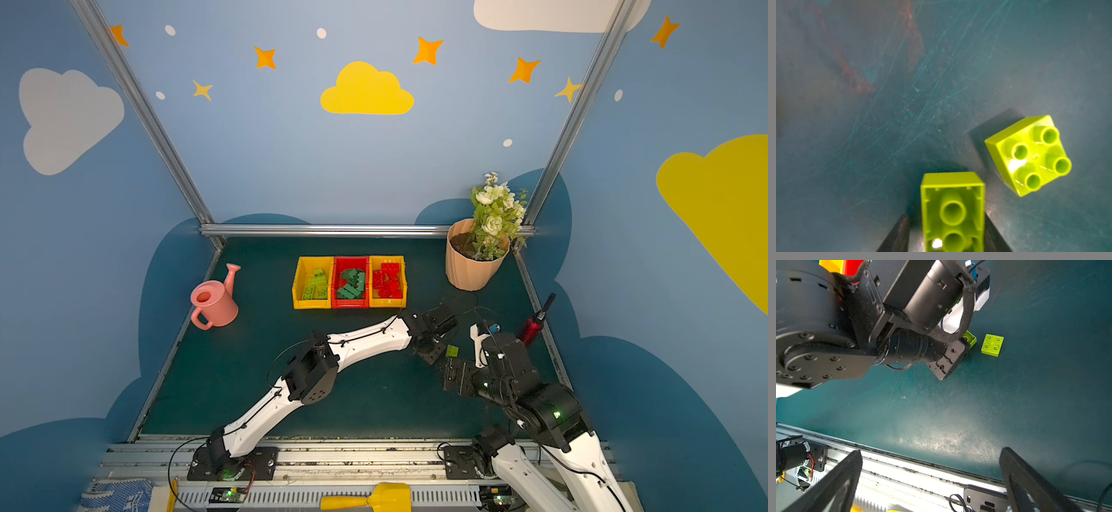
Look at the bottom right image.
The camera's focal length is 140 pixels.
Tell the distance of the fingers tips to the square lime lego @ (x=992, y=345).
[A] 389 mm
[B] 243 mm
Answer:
B
